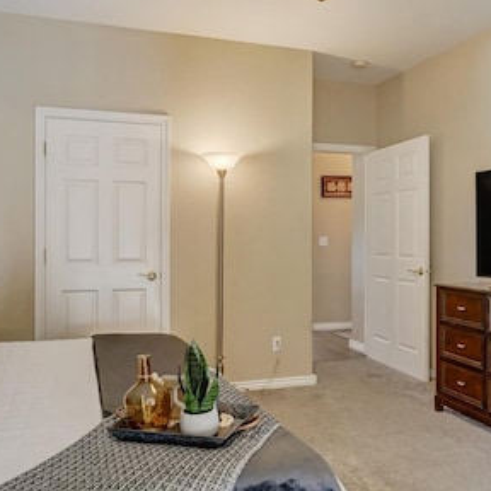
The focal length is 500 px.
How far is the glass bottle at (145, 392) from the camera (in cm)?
133.1
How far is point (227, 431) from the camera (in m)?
1.25
